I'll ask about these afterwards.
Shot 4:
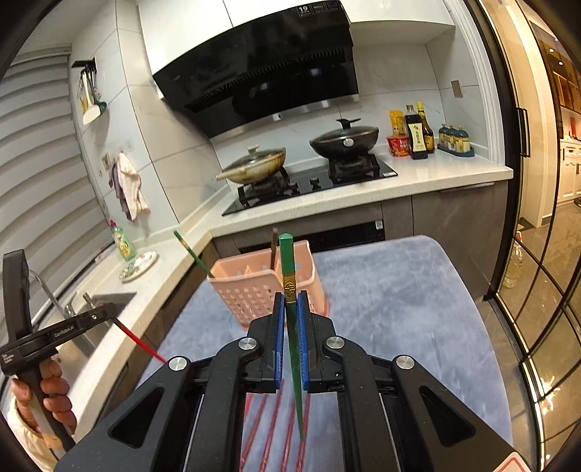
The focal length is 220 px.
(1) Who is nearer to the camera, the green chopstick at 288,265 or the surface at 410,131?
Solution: The green chopstick at 288,265 sits closer.
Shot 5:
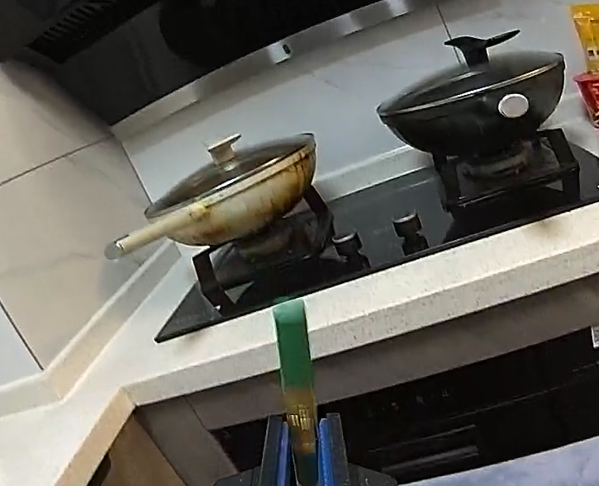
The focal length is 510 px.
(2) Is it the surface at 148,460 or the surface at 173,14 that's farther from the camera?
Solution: The surface at 173,14, I'd say.
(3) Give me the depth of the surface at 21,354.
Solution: It's roughly 72.8 centimetres from the lens.
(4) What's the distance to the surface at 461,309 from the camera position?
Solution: Estimated at 57.3 centimetres.
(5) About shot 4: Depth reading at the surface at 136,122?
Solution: Close to 66.8 centimetres.
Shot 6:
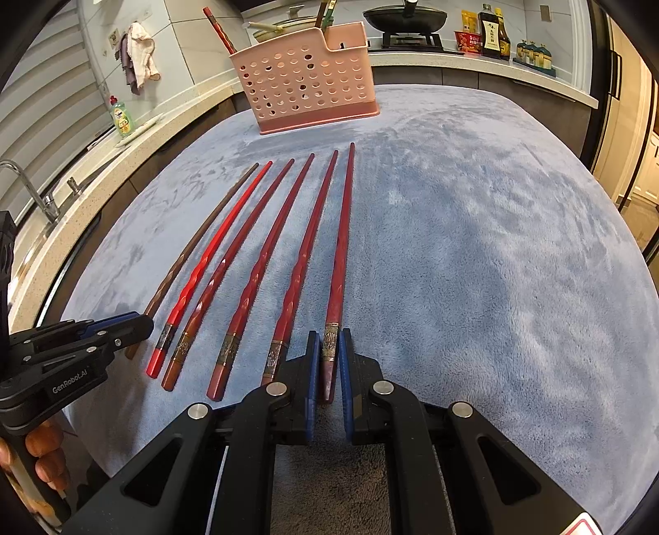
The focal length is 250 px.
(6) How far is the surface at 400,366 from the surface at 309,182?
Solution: Looks like 17.1 centimetres.
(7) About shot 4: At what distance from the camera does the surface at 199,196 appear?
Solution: It's roughly 108.2 centimetres from the lens.
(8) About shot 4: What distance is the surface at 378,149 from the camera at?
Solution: Roughly 114.8 centimetres.
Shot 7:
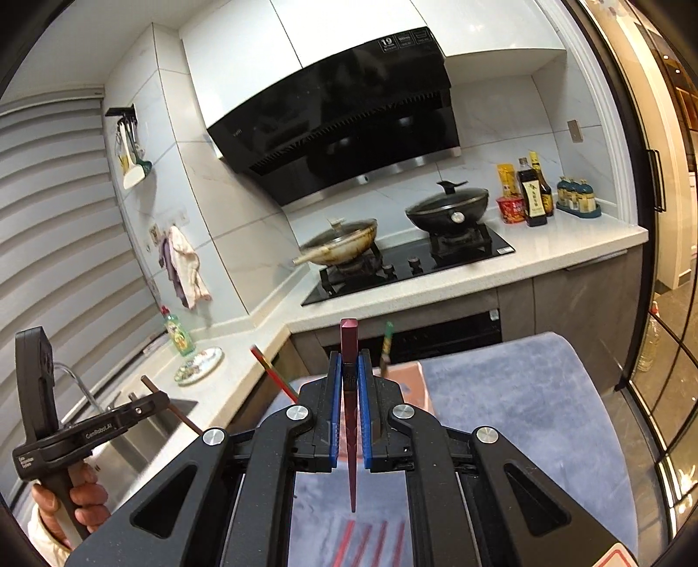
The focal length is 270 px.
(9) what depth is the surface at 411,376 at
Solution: Its depth is about 35.3 centimetres.
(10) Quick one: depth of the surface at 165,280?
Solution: 97.0 centimetres from the camera.
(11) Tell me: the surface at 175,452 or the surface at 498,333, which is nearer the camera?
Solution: That's the surface at 175,452.
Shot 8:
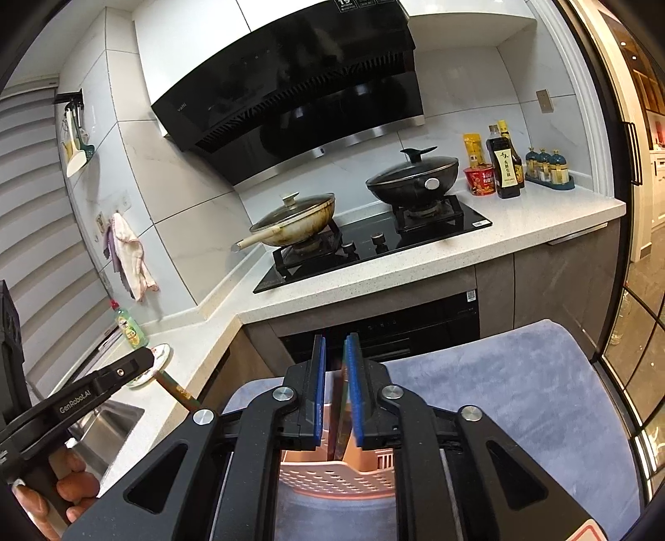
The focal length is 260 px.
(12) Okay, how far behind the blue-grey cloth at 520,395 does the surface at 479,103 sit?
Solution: Around 54.7 centimetres, I think.
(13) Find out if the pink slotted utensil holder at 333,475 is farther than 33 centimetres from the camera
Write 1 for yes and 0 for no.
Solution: 0
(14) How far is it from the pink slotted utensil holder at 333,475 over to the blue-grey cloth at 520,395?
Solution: Somewhere around 26.9 centimetres.
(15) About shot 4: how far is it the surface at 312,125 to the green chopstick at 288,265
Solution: They're about 124.5 centimetres apart.
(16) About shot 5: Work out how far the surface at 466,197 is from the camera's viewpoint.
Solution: About 76.9 centimetres from the camera.
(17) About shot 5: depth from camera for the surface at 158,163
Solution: It's roughly 120.4 centimetres from the lens.
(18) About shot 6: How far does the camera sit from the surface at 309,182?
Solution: Maybe 21.5 centimetres.
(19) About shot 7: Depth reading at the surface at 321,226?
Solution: About 134.1 centimetres.
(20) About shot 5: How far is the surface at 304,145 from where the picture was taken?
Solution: Around 82.9 centimetres.
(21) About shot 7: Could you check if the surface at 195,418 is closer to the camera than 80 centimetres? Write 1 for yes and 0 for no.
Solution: 1
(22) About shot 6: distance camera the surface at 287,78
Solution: Its depth is about 26.1 centimetres.
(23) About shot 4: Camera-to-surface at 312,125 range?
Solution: The surface at 312,125 sits about 114.3 centimetres away.
